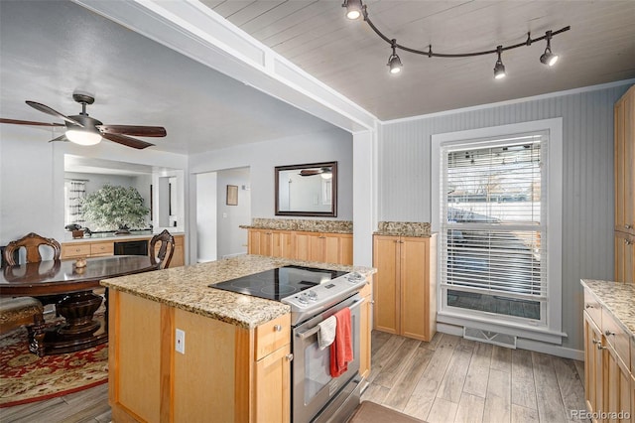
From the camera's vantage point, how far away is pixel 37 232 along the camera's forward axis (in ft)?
13.7

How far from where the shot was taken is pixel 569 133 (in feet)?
9.16

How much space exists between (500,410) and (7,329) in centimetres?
420

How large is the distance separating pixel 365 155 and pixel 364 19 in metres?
2.05

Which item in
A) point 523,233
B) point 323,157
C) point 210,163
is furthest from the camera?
point 210,163

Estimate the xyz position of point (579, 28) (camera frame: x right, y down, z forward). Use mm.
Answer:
(1567, -1093, 1786)

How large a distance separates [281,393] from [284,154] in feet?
12.4

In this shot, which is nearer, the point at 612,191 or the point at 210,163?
the point at 612,191

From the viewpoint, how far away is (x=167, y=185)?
22.3 ft

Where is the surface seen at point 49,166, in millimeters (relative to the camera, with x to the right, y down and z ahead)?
(-3839, -646, 4277)

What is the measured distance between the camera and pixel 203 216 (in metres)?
7.64

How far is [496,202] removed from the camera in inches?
128

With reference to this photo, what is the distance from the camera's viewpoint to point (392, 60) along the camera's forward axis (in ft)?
6.06

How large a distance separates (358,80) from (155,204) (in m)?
5.99

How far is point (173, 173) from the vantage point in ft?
21.4

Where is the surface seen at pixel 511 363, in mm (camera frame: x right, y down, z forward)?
(1786, 1403, 2754)

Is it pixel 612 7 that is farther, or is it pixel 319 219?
pixel 319 219

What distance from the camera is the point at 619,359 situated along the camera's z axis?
139 centimetres

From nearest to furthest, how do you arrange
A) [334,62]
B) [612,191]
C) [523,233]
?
[334,62] < [612,191] < [523,233]

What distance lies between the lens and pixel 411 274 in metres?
3.34

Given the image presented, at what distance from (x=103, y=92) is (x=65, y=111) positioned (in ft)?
3.26

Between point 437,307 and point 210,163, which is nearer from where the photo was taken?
point 437,307

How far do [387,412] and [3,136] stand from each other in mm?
5419
